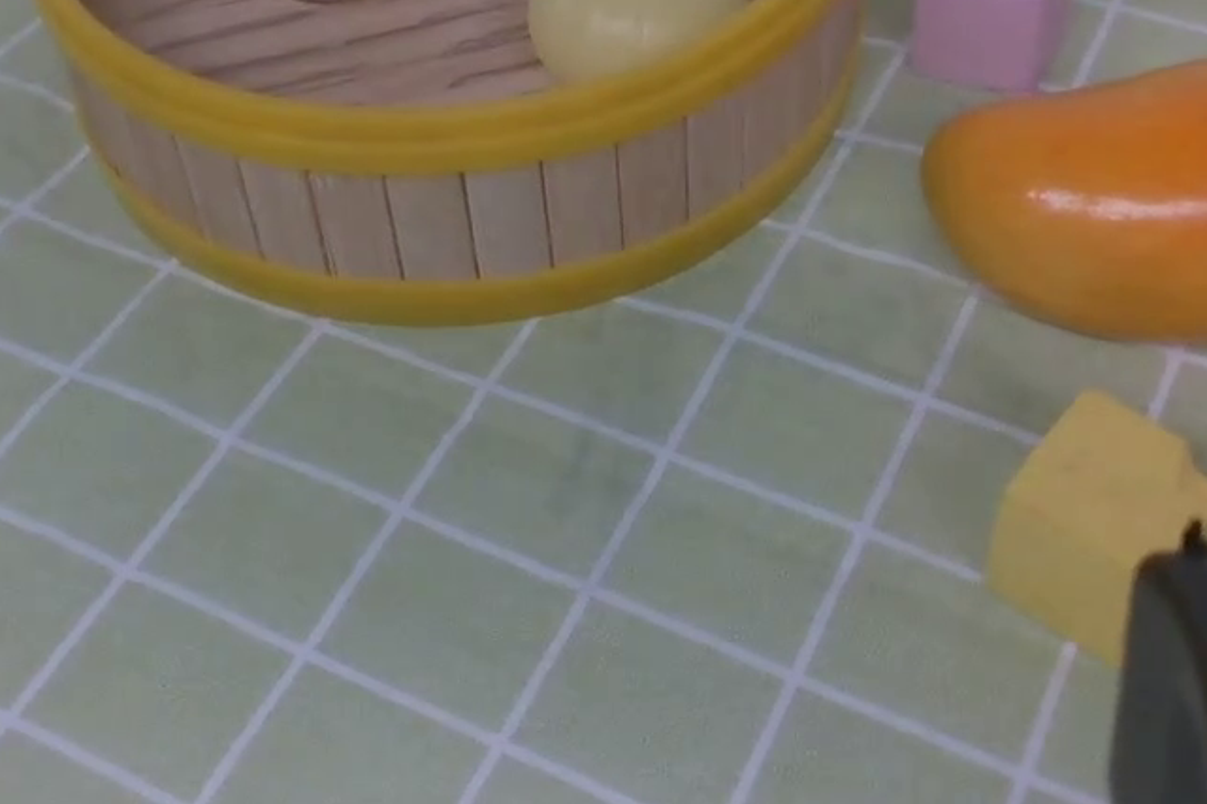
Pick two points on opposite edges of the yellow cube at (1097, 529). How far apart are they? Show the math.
Actual span ≈ 4.8 cm
Endpoints: (1027, 614), (1177, 435)
Apparent span = √((1177 - 1027)² + (614 - 435)²) = 234 px
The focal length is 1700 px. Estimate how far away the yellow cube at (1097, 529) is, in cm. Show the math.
Depth = focal length × actual span / apparent span = 1700 × 4.8 / 234 = 34.9 cm
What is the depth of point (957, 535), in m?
0.376
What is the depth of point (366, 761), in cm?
35.0
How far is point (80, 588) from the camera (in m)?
0.383
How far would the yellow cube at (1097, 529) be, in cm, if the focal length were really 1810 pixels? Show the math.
Depth = focal length × actual span / apparent span = 1810 × 4.8 / 234 = 37.1 cm
